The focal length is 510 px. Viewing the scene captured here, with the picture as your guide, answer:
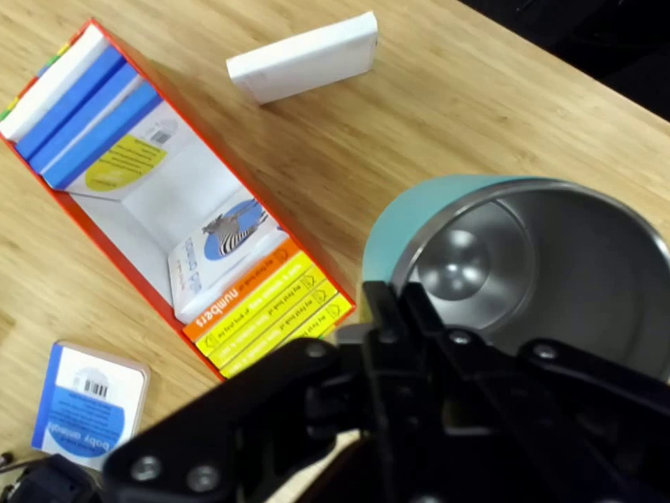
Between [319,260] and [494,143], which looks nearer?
[319,260]

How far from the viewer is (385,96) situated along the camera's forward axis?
0.425 metres

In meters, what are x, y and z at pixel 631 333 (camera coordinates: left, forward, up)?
(-0.107, 0.192, -0.030)

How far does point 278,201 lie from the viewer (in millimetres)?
427

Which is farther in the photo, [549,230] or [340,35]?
[340,35]

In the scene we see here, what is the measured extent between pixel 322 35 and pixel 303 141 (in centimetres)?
11.1

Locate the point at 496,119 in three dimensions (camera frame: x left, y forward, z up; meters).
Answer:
(-0.130, 0.422, 0.106)

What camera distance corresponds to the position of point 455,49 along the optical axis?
41.9 cm

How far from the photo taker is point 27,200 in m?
0.456

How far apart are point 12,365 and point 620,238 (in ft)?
1.666

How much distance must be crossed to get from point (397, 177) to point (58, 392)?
14.24 inches

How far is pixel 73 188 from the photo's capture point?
37.1cm

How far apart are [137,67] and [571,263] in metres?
0.292

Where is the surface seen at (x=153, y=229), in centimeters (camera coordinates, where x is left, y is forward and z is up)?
(16.0, 44.2, 1.9)

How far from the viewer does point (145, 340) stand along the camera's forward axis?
45.9 centimetres

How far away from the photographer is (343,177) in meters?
0.433

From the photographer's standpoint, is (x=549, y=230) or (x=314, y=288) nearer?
(x=549, y=230)

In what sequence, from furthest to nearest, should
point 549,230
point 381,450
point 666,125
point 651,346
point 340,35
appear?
point 666,125, point 340,35, point 549,230, point 651,346, point 381,450

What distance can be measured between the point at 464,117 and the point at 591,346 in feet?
0.857

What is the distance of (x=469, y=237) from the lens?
245 millimetres

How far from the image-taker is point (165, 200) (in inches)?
17.39

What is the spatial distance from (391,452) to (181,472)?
34mm

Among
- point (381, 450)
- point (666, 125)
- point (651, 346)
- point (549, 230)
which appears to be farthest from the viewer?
point (666, 125)
